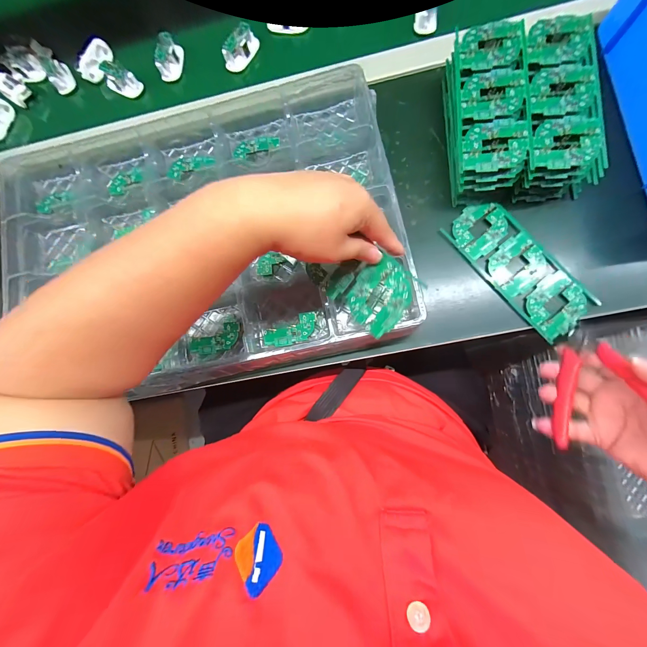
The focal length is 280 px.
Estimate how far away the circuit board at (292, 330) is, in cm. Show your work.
Opposite edges: (263, 344), (316, 320)
Actual size: about 6.6 cm
Size in the image = sqrt((316 - 263)^2 + (344 - 320)^2) = 58 px
Distance from the camera = focal length * actual size / size in the image = 280 * 6.6 / 58 = 31.9 cm
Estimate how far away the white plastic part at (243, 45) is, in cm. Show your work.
Opposite edges: (253, 32), (226, 69)
Actual size: about 6.3 cm
Size in the image = sqrt((253 - 226)^2 + (69 - 32)^2) = 46 px
Distance from the camera = focal length * actual size / size in the image = 280 * 6.3 / 46 = 38.3 cm
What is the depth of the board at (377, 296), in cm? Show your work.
Opposite edges: (342, 263), (399, 322)
Actual size: about 7.7 cm
Size in the image = sqrt((399 - 342)^2 + (322 - 263)^2) = 82 px
Distance from the camera = focal length * actual size / size in the image = 280 * 7.7 / 82 = 26.3 cm
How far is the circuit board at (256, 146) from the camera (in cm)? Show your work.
Opposite edges: (232, 152), (279, 140)
Actual size: about 6.1 cm
Size in the image = sqrt((279 - 232)^2 + (152 - 140)^2) = 49 px
Distance from the camera = focal length * actual size / size in the image = 280 * 6.1 / 49 = 34.9 cm
